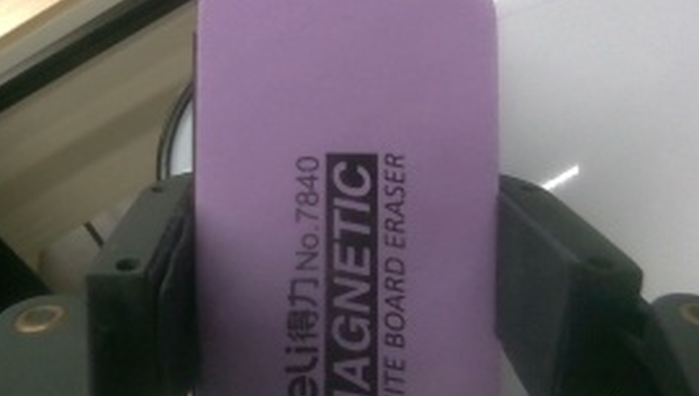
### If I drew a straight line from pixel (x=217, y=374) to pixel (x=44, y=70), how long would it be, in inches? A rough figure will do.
about 38 inches

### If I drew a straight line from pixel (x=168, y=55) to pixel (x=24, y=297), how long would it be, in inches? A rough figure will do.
about 26 inches

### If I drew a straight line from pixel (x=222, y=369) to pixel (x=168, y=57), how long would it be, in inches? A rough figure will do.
about 55 inches

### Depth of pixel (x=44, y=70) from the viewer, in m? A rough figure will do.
about 0.88 meters

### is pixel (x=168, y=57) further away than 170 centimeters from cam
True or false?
false

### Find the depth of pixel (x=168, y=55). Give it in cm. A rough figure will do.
about 136 centimeters

